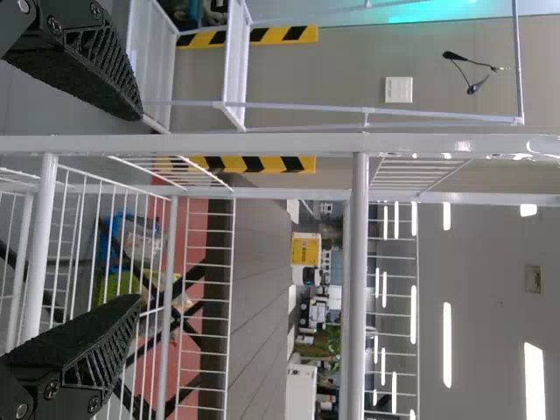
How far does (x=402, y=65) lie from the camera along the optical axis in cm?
155.7

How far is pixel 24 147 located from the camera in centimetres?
30.0

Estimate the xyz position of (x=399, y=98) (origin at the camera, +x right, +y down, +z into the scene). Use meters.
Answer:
(0.538, -0.485, 1.534)

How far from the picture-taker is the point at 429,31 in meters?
1.561

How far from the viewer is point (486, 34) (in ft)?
4.963

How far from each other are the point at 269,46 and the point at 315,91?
341 millimetres

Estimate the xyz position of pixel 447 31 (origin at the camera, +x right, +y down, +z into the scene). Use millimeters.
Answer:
(764, -795, 1546)

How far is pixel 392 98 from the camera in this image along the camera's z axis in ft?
5.052

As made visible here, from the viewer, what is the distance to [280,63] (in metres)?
1.670

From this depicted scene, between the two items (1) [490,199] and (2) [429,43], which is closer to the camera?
(1) [490,199]

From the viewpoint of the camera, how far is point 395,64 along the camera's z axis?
1.564 metres

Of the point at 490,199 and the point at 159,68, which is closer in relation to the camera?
the point at 490,199

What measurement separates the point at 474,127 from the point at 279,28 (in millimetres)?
1027

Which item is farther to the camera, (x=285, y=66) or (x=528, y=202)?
(x=285, y=66)

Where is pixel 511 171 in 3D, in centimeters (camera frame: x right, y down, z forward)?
(100.9, -15.5, 148.1)

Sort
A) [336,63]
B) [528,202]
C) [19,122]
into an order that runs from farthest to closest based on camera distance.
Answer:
1. [336,63]
2. [19,122]
3. [528,202]

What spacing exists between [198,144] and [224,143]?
0.022 meters

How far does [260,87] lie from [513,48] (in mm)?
1130

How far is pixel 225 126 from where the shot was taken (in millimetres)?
1666

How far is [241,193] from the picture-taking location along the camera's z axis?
1.751 ft

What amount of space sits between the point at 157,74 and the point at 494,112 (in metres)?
1.606

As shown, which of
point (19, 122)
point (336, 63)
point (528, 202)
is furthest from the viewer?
point (336, 63)

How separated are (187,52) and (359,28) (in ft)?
2.867
